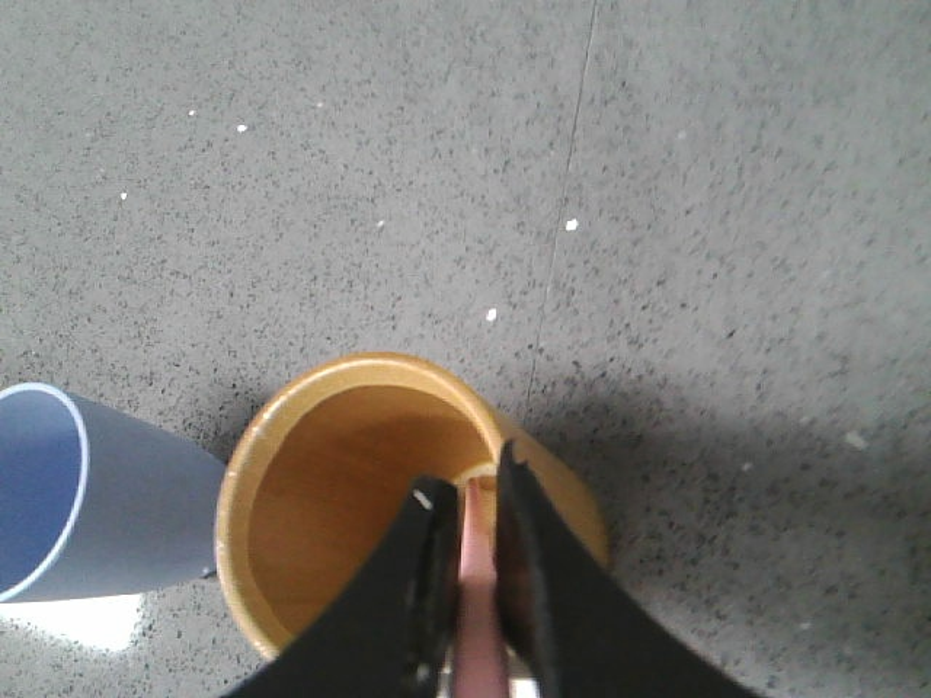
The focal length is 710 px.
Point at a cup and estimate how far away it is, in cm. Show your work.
Position in the image: (108, 498)
Edge pixels: (112, 409), (112, 594)
Span in the image = 594 - 409 = 185 px
True span ≈ 7.0 cm
Distance from the camera = focal length · true span / span in the image = 710 · 7.0 / 185 = 26.9 cm
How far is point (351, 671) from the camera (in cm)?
6.5
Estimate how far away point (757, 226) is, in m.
0.298
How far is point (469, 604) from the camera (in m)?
0.089
